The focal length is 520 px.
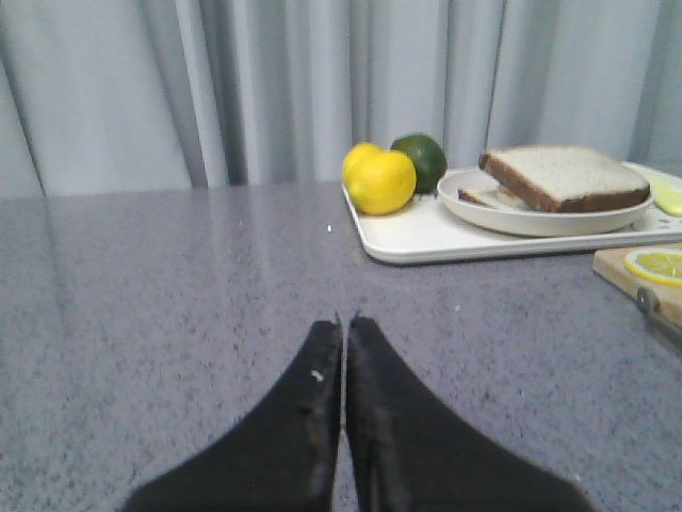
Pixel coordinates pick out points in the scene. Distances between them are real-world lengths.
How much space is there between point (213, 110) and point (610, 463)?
61.1cm

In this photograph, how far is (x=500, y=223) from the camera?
45.9 centimetres

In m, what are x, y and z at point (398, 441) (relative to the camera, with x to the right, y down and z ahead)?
(0.008, 0.028, 0.071)

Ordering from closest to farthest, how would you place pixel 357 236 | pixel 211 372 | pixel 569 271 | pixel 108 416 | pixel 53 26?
pixel 108 416, pixel 211 372, pixel 569 271, pixel 357 236, pixel 53 26

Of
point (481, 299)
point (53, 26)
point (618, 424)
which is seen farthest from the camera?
point (53, 26)

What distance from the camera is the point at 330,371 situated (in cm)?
9.8

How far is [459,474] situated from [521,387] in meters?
0.231

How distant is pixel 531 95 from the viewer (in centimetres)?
75.2

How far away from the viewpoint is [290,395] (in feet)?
0.285

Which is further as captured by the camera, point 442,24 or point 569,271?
point 442,24

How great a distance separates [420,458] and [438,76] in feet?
2.210

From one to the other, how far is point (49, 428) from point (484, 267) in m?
0.313

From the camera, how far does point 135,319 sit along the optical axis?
14.39 inches

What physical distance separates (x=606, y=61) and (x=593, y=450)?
0.661 m

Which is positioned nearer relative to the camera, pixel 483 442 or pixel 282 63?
pixel 483 442

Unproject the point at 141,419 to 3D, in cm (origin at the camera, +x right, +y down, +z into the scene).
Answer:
(-10.1, 9.4, 26.4)

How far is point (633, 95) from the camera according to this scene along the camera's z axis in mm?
738

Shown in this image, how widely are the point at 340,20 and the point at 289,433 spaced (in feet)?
2.177

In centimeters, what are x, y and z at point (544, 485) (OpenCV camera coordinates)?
(2.3, 2.9, 6.0)

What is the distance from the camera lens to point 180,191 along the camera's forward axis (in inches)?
27.45

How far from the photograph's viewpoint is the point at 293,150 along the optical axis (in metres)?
0.764

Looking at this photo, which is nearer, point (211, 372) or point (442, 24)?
point (211, 372)

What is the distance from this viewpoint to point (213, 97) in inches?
27.36
